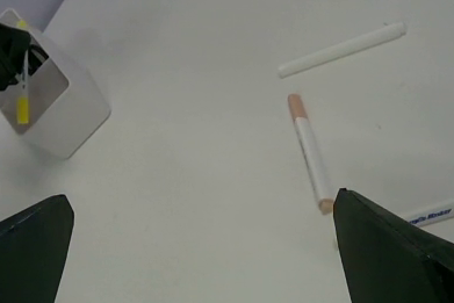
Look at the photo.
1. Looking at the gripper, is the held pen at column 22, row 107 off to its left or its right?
Left
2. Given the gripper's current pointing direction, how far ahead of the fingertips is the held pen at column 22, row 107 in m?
About 0.29 meters
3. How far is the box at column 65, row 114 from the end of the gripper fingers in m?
About 0.44 meters
